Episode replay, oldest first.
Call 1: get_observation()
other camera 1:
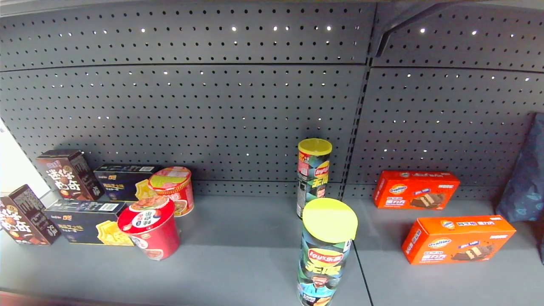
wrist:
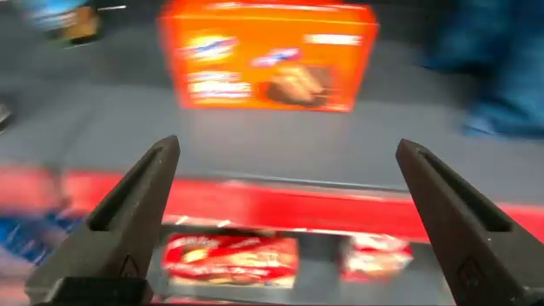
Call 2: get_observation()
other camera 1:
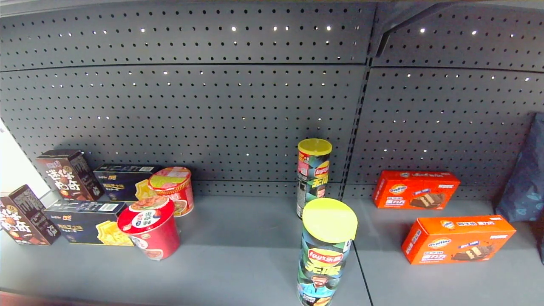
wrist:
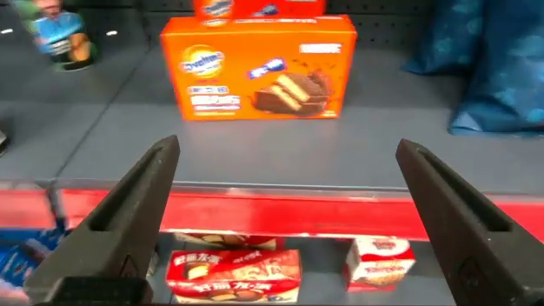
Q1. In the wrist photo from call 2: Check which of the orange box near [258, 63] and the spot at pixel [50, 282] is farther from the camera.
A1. the orange box near [258, 63]

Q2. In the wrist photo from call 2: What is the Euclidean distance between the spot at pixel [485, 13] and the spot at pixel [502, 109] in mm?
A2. approx. 131 mm

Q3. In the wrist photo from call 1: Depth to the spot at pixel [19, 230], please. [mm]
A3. approx. 525 mm

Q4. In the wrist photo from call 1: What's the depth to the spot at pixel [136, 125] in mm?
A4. approx. 290 mm

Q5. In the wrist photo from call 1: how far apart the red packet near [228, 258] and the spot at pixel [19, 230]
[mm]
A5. approx. 401 mm

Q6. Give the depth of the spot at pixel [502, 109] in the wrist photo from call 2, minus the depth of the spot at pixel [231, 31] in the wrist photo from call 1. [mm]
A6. 45 mm

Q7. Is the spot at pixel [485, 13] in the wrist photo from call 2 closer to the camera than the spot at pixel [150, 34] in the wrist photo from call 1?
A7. yes

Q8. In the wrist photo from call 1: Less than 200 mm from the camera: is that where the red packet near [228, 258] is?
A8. no

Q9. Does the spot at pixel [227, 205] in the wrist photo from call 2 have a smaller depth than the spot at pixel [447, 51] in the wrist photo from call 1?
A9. yes

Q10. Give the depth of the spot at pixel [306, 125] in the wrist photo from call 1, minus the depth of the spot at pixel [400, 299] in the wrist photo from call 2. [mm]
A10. -288 mm

